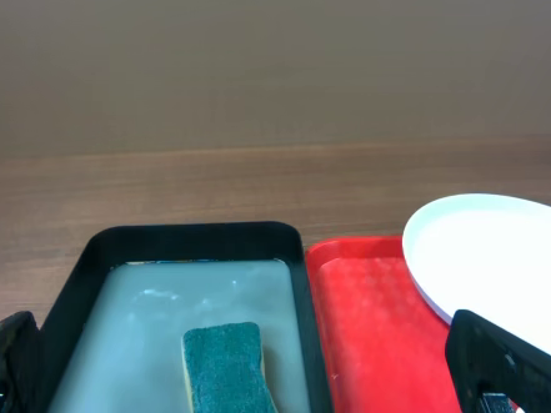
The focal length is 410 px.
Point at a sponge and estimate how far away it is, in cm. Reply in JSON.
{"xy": [228, 366], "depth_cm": 25.3}
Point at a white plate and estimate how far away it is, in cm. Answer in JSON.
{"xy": [521, 270], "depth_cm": 35.1}
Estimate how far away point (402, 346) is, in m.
0.29
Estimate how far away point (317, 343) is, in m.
0.26
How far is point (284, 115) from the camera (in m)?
0.61
